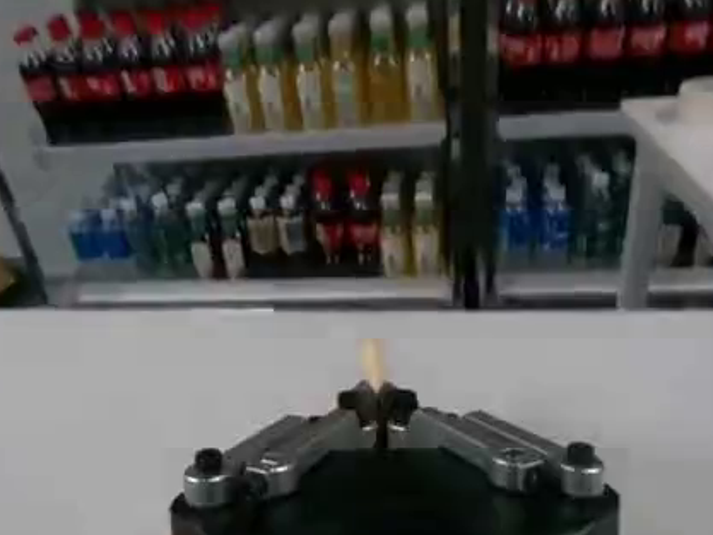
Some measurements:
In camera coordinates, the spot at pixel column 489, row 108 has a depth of 38.5 inches.
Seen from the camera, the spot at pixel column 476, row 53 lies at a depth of 36.7 inches.
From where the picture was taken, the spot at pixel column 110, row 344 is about 16.4 inches away.
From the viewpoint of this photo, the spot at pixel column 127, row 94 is 45.9 inches away.
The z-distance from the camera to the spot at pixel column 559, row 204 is 43.7 inches.
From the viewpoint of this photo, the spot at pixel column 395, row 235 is 47.1 inches away.
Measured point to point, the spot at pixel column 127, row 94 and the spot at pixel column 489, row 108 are 28.6 inches apart.
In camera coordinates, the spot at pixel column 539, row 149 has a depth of 49.3 inches.
